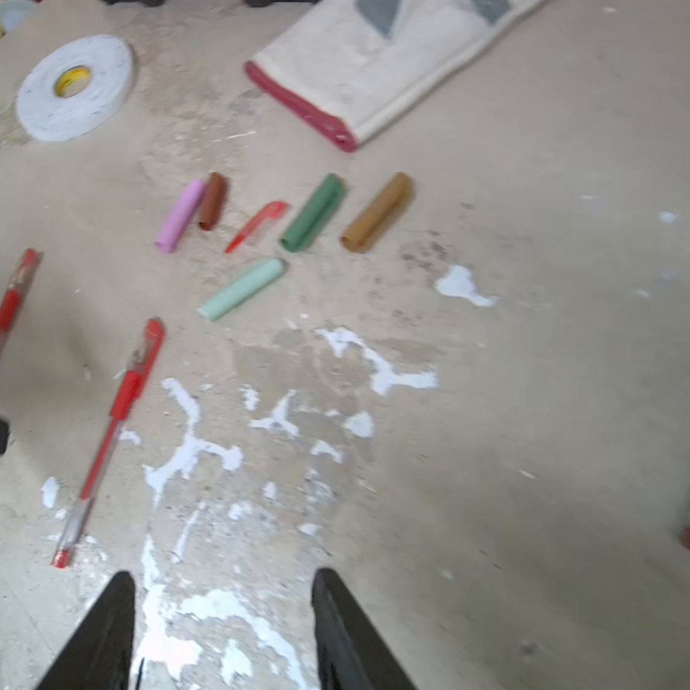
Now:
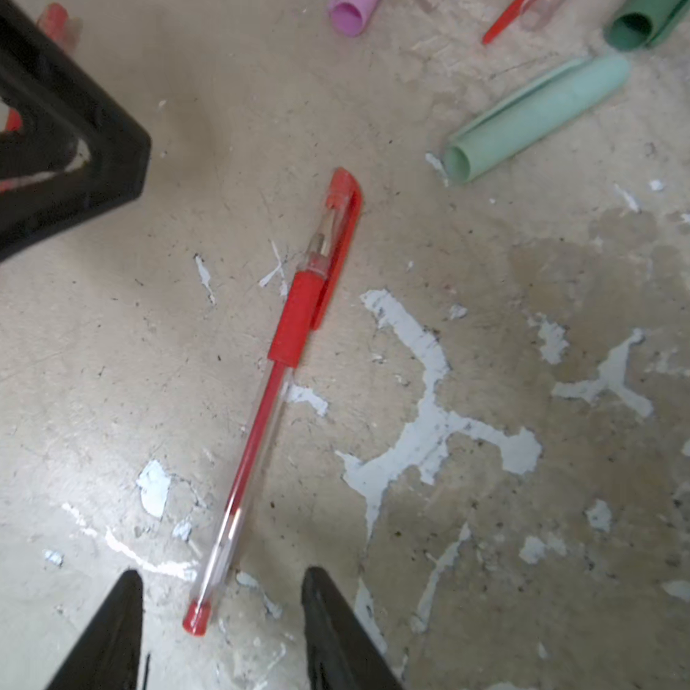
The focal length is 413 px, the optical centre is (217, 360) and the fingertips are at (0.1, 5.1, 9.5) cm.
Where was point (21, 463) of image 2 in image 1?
out of view
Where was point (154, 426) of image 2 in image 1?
[54, 457]
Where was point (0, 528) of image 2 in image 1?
out of view
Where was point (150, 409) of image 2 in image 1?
[53, 448]
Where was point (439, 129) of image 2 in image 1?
[205, 295]
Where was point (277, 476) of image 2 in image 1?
[111, 480]
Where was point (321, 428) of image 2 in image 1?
[136, 452]
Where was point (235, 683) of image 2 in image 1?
[79, 600]
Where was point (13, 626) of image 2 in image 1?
out of view
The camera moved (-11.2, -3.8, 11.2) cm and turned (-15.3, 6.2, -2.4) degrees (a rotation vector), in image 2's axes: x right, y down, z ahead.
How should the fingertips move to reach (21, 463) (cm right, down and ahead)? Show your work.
In image 1: out of view, so can't triangulate
Estimated depth ≈ 15.0 cm
Right of the camera ≈ -7.2 cm
Down from the camera ≈ 3.5 cm
From the fingertips = (right, down, depth) - fingertips = (-7.2, 3.5, 15.0) - (0.1, 5.1, 9.5) = (-7.3, -1.6, 5.5) cm
Would closing now pinch that exact spot? no
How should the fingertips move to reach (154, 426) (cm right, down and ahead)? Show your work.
In image 1: (54, 457)
Lens distortion: small
Corrected for the turn = (54, 457) rotated by (15.3, -6.2, 2.4) degrees = (3, 339)
Disparity in x = 3 - 154 = -151 px
Pixels from centre = 3 - 217 = -214 px
Depth = (focal length * move right - pixels from centre * move ahead) / disparity = (413 * (-11.2) - (-214) * 11.2) / (-151) = (-4625.6 - (-2396.8)) / (-151) = -2228.8 / (-151) = 14.8 cm
Right of the camera ≈ -2.3 cm
Down from the camera ≈ 2.2 cm
From the fingertips = (right, down, depth) - fingertips = (-2.3, 2.2, 14.8) - (0.1, 5.1, 9.5) = (-2.4, -2.9, 5.3) cm
Would closing now pinch that exact spot? no
